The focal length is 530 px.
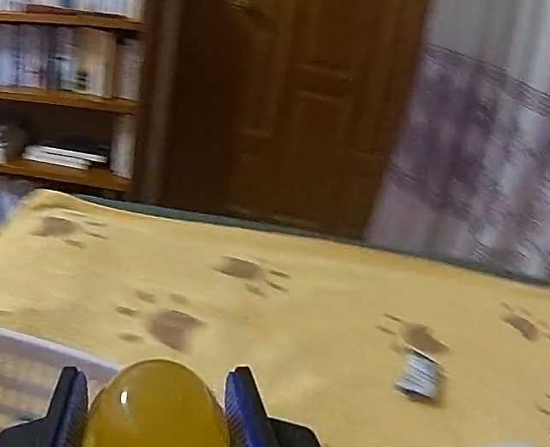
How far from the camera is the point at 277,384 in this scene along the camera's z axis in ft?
1.14

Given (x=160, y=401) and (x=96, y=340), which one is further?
(x=96, y=340)

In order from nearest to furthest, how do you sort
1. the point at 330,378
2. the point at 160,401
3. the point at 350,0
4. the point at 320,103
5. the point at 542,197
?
the point at 160,401
the point at 330,378
the point at 542,197
the point at 350,0
the point at 320,103

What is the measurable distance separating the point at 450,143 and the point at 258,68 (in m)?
0.67

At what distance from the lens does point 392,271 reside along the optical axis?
53.4cm

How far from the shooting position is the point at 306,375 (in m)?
0.36

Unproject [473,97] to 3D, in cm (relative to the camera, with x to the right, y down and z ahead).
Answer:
(56.3, -34.4, 135.6)

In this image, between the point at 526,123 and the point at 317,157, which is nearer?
the point at 526,123

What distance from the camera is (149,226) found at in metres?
0.48

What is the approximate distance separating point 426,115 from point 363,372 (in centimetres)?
125.9

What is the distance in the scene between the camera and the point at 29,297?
13.42 inches

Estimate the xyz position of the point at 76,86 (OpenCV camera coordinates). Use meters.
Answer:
(-0.608, -0.441, 1.528)

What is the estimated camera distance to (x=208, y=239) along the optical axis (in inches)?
19.53

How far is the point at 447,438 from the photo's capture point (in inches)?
13.32

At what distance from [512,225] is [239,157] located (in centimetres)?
97.5

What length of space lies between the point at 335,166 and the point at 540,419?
150.1 cm

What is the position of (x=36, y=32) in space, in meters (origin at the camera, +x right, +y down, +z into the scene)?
(-0.719, -0.615, 1.449)

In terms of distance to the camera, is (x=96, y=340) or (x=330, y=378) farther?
(x=330, y=378)

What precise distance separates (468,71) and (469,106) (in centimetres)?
9.3

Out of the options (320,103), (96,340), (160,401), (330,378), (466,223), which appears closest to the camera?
(160,401)

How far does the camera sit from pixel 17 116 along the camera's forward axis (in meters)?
1.65

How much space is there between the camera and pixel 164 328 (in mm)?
362

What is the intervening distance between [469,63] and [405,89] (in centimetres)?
40.1
